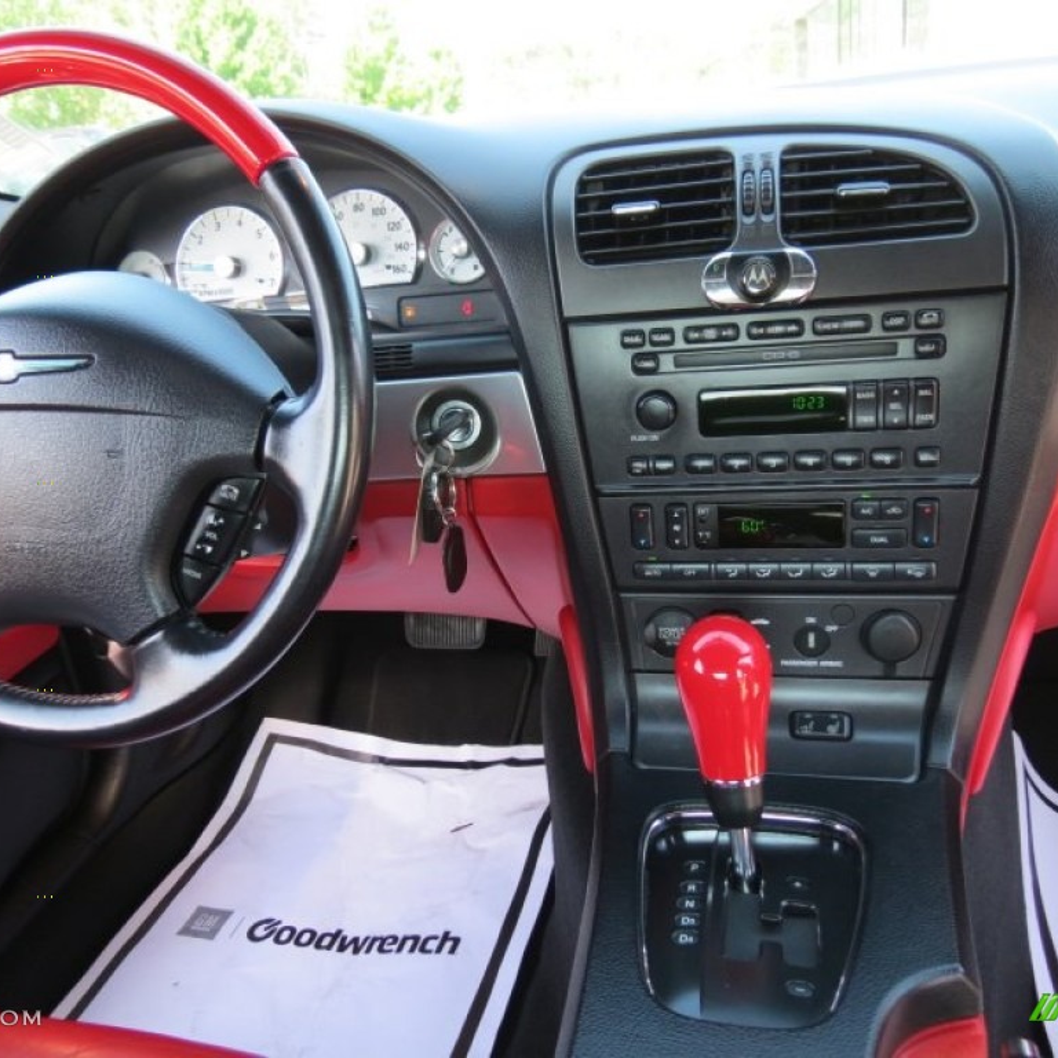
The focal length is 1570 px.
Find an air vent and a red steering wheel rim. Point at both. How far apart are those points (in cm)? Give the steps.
Air vent: pixel (867, 197), depth ≈ 95.8 cm
Red steering wheel rim: pixel (18, 72), depth ≈ 83.2 cm
Offset in the image plane ≈ 48.3 cm
Depth offset = 95.8 - 83.2 = 12.6 cm
Total distance = √(offset in the image plane² + depth offset²) = √(48.3² + 12.6²) = 49.9 cm
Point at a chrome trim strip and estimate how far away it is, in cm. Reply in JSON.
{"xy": [455, 387], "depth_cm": 110.6}
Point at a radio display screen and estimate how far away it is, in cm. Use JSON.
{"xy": [773, 411], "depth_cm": 100.9}
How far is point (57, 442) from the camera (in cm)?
84.7
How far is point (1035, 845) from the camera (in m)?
1.280
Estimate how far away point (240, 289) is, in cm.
118.9
